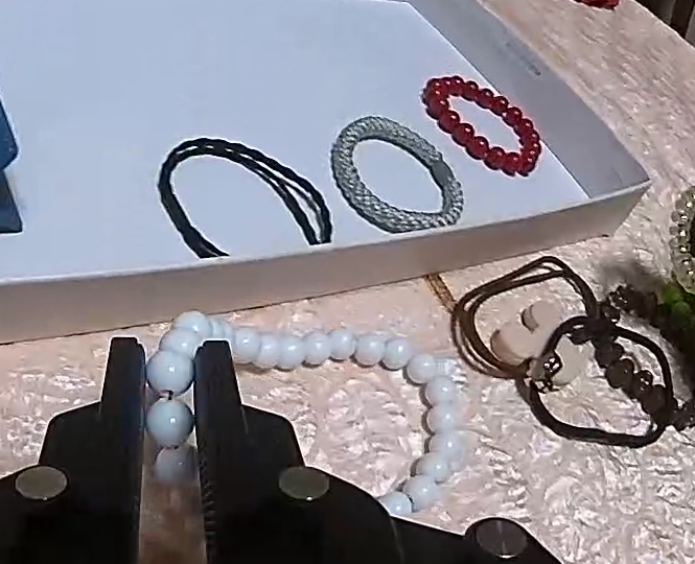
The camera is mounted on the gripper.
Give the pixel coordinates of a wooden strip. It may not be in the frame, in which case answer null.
null
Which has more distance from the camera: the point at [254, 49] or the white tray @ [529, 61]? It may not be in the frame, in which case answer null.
The white tray @ [529, 61].
